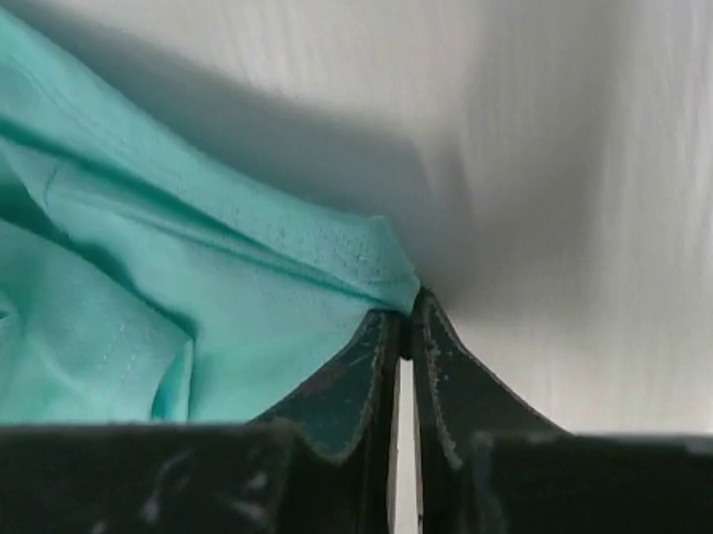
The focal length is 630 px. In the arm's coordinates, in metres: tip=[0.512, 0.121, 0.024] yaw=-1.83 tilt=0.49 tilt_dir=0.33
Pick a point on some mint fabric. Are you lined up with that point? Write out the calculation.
Mint fabric: pixel (109, 278)
Going straight down, the gripper lands at: (412, 300)
Gap right in the picture ≈ -0.072 m
Gap up in the picture ≈ 0.003 m
Picture right, in the arm's axes = (cos(yaw), sin(yaw)) = (cos(-1.83), sin(-1.83)) = (-0.256, -0.967)
Picture up, in the arm's axes = (-sin(yaw), cos(yaw)) = (0.967, -0.256)
Move = gap right × picture right + gap up × picture up = -0.072 × (-0.256, -0.967) + 0.003 × (0.967, -0.256) = (0.021, 0.069) m
New position = tip + move = (0.512, 0.121) + (0.021, 0.069) = (0.533, 0.190) m
Length of the move = √(0.021² + 0.069²) = 0.072 m
Lined up (within 0.02 m)? 0.072 ≥ 0.02, so no
